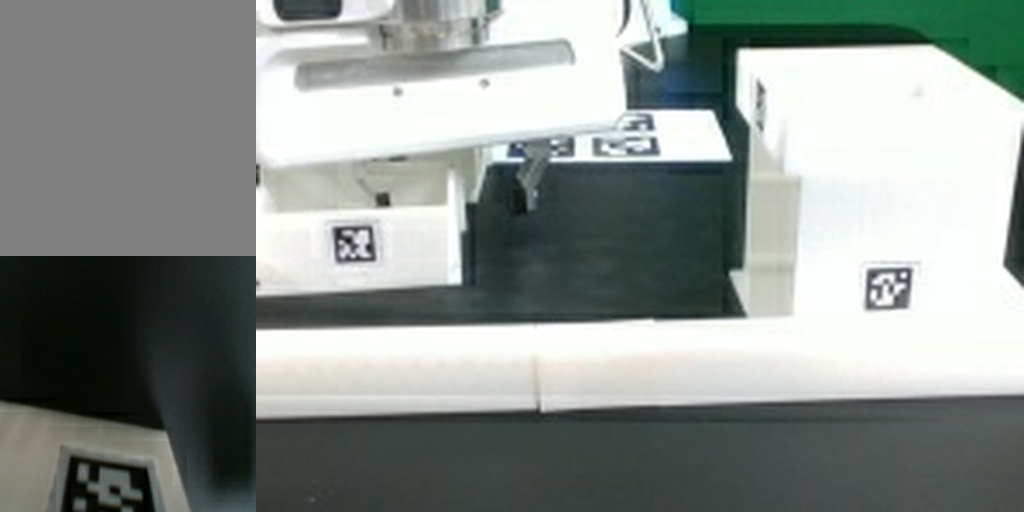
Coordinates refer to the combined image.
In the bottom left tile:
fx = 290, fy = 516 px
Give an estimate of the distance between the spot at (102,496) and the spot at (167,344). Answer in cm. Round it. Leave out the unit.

4

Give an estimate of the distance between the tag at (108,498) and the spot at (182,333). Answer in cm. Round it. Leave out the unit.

4

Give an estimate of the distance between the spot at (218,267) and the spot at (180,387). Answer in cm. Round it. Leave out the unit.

2

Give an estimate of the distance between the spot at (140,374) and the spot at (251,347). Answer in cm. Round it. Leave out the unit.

3

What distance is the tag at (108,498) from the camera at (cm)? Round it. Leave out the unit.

6

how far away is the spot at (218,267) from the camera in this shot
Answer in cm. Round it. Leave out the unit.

8

